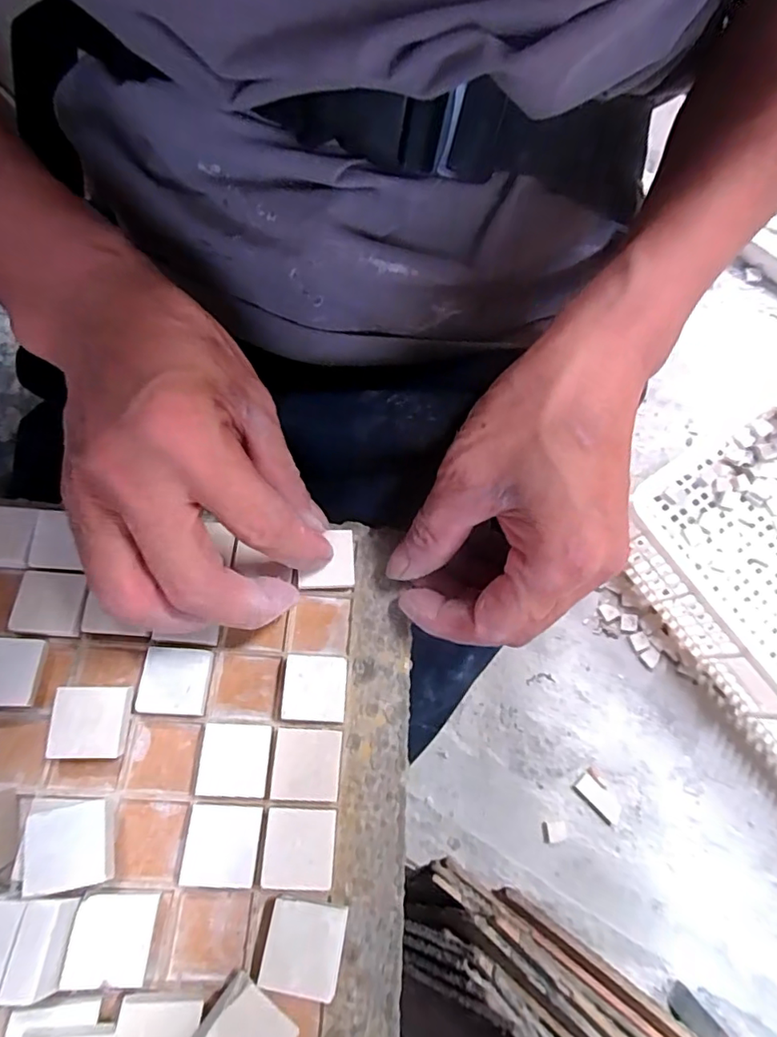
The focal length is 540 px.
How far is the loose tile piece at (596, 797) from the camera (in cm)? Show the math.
Endpoints: (578, 777), (619, 819)
Real size ≈ 8.6 cm
Size in pixels = √((619 − 578)² + (819 − 777)²) = 59 px
Depth = focal length × real size ÷ size in pixels = 540 × 8.6 ÷ 59 = 78.7 cm
